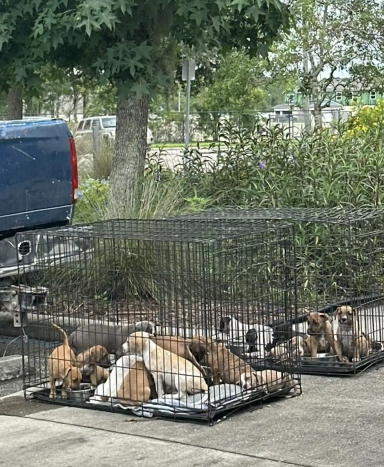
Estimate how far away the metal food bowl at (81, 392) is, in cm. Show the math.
Edge pixels: (69, 400), (92, 385)
Actual size ≈ 19.0 cm
Size in pixels = √((92 − 69)² + (400 − 385)²) = 27 px
Focal length ≈ 870 px
Depth = focal length × actual size ÷ size in pixels = 870 × 19.0 ÷ 27 = 612.2 cm
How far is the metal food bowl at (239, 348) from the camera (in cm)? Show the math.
Edge pixels: (229, 347), (249, 347)
Actual size ≈ 15.1 cm
Size in pixels = 249 − 229 = 20 px
Depth = focal length × actual size ÷ size in pixels = 870 × 15.1 ÷ 20 = 656.9 cm
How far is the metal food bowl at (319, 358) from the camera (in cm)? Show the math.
Edge pixels: (301, 360), (336, 357)
Actual size ≈ 27.9 cm
Size in pixels = √((336 − 301)² + (360 − 357)²) = 35 px
Depth = focal length × actual size ÷ size in pixels = 870 × 27.9 ÷ 35 = 693.5 cm
